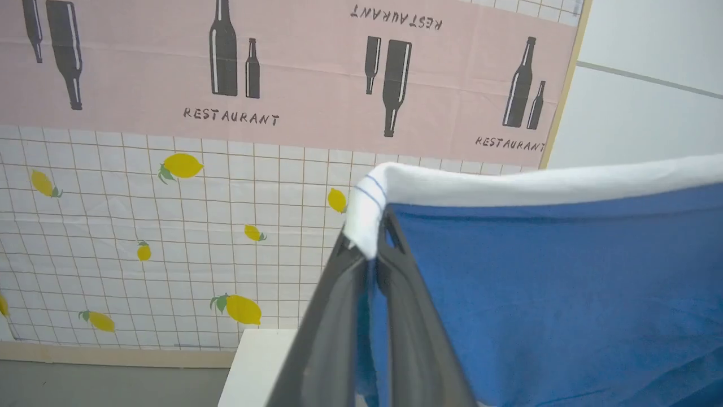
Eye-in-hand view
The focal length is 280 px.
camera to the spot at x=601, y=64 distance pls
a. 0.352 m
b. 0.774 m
b
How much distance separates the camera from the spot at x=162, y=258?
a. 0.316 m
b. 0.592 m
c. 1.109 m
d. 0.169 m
b
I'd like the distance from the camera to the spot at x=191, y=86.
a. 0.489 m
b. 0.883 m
a
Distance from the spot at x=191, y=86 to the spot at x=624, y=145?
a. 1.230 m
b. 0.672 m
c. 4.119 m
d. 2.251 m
a
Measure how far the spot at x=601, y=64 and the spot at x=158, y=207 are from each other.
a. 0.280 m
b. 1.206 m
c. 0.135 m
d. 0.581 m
b
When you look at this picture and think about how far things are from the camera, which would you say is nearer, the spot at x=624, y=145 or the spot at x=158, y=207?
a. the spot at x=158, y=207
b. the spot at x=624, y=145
a
